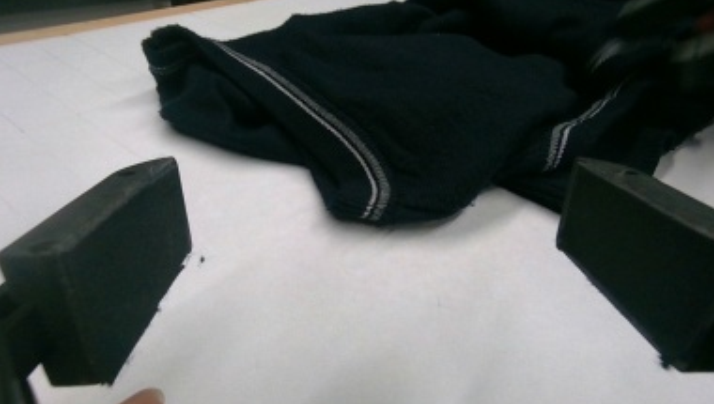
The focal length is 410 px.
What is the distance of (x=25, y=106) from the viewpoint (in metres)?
0.250

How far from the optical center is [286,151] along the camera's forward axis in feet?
0.714

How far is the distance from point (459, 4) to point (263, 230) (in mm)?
259

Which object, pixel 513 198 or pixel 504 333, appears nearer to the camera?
pixel 504 333

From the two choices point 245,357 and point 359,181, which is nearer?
point 245,357

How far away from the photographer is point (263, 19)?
1.416ft

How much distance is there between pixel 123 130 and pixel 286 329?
0.555 feet

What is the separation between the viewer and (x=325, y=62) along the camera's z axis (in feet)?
0.780

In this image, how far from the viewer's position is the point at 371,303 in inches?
6.09

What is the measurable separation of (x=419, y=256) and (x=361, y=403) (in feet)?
0.225

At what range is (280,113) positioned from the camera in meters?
0.215

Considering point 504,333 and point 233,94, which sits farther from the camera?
point 233,94

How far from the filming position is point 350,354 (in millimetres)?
138

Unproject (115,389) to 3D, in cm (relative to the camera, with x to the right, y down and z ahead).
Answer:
(-7.3, 5.7, 12.2)

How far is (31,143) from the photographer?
21.8 centimetres

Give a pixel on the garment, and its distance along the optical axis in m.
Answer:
[406, 98], 0.214 m

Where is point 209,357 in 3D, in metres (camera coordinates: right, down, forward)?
(-0.048, 0.051, 0.132)

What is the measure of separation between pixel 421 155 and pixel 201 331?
0.130 metres
